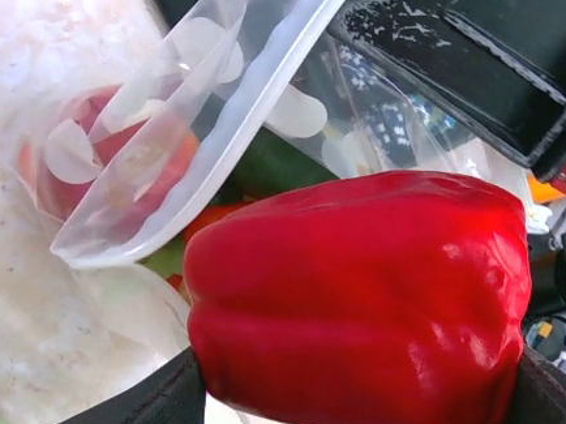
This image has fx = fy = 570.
<question>What's the distance between the gripper's fingertips and the red pepper seen at (360, 277)? Measure in m. A rough figure will do.</question>
<answer>0.04</answer>
